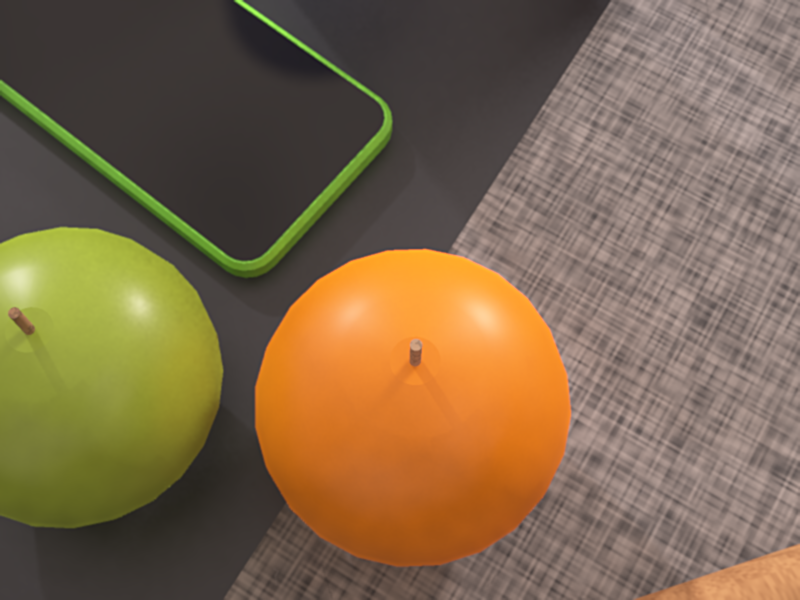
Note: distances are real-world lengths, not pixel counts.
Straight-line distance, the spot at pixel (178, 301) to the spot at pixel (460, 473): 3 inches.
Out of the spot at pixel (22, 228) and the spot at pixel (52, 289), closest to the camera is the spot at pixel (52, 289).
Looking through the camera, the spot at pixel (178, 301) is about 10 inches away.
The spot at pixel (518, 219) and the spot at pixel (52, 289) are 5 inches apart.
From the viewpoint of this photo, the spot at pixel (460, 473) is 9 inches away.
